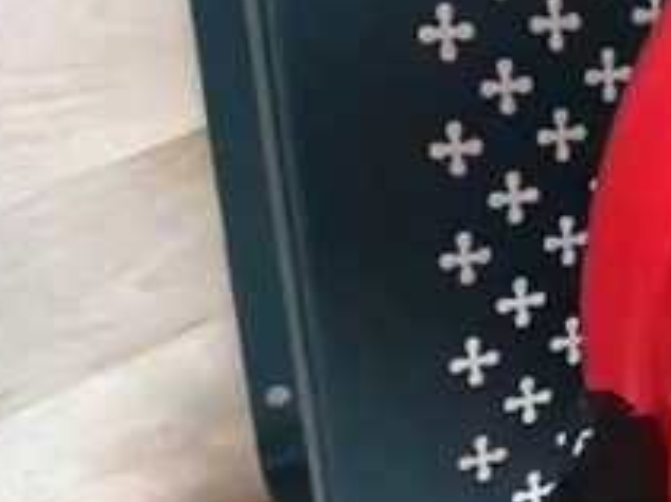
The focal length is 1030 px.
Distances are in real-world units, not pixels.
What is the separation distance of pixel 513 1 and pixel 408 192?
0.029 metres

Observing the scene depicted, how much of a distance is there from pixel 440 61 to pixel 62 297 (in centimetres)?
16.4

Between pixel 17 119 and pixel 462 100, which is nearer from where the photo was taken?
pixel 462 100

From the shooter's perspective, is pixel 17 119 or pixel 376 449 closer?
pixel 376 449

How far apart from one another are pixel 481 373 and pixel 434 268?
0.058 feet

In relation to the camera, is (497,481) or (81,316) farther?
(81,316)

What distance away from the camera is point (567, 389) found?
15.0cm

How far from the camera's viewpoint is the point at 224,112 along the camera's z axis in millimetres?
268

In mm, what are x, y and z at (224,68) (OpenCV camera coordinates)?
(-25, -45, 265)

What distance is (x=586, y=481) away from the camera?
0.083 metres

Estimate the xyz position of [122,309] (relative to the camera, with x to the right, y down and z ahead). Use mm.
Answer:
(-51, 15, 278)

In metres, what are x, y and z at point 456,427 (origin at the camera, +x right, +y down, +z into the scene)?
(0.018, 0.026, 0.149)

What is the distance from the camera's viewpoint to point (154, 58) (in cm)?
26.5

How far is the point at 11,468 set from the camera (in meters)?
0.282

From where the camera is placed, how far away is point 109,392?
0.282m

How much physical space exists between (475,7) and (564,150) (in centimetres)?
2.4

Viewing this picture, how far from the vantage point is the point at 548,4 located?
13.6 cm

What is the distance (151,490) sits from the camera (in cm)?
29.1

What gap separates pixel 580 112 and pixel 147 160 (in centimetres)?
15.2

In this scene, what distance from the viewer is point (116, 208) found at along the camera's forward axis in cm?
27.2
